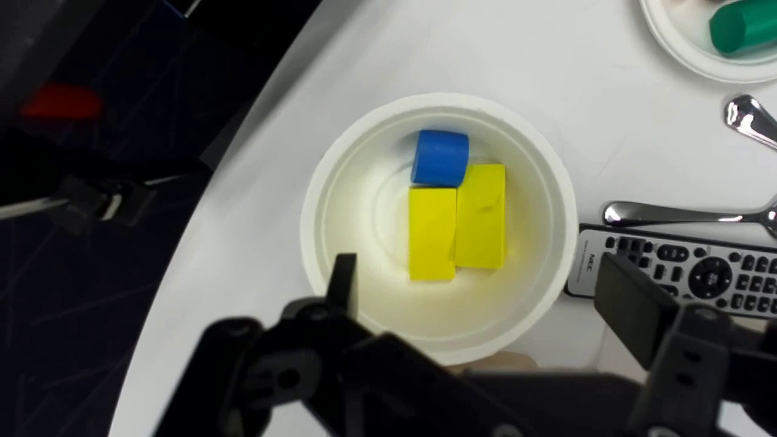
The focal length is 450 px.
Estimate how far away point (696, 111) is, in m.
0.296
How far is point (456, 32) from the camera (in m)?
0.280
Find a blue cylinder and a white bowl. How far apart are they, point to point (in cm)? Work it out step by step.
Blue cylinder: pixel (441, 157), depth: about 26.4 cm
White bowl: pixel (359, 206), depth: about 29.1 cm
Difference across the image: about 5.8 cm
Depth difference = 29.1 - 26.4 = 2.7 cm
Straight-line distance = sqrt(difference across the image^2 + depth difference^2) = sqrt(5.8^2 + 2.7^2) = 6.4 cm
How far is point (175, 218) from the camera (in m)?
1.026
